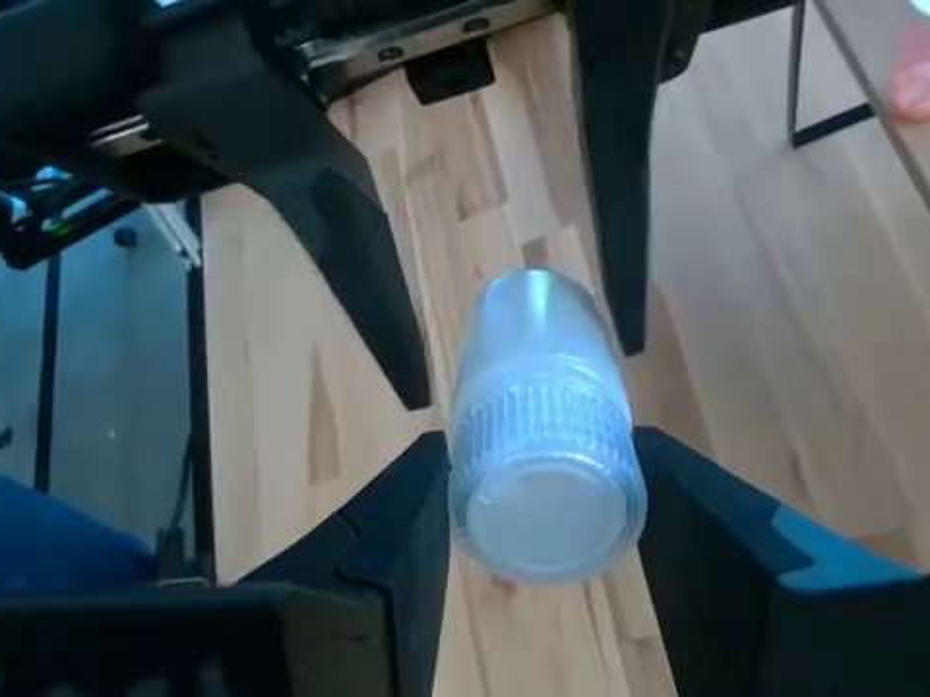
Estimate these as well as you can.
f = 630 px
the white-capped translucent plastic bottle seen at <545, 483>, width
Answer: about 29 mm
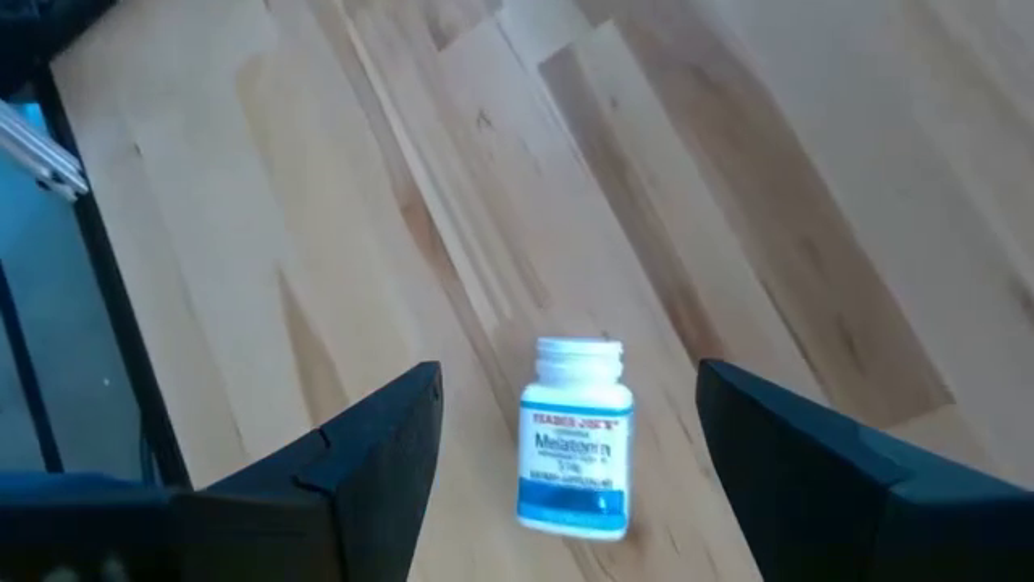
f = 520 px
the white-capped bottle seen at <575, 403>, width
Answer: about 47 mm
